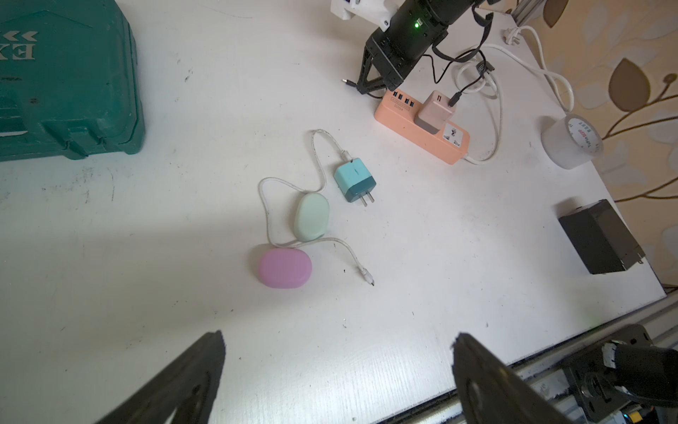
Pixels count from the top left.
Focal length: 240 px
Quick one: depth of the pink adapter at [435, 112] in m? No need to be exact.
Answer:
0.33 m from the camera.
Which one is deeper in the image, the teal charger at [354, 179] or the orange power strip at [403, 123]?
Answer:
Probably the orange power strip.
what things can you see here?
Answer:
green case, power strip, adapters, cables, pink and pale green oval objects, black box, small round dial, robot arm parts
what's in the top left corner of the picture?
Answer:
a dark green plastic case
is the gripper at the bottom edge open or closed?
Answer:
open
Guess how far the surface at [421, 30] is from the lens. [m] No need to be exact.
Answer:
0.29 m, roughly.
